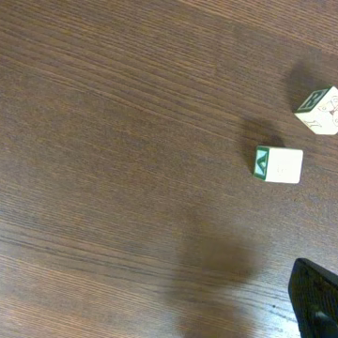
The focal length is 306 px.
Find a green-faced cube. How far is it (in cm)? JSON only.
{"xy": [280, 164], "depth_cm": 26.8}
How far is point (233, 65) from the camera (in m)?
0.287
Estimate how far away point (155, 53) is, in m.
0.284
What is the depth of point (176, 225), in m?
0.304
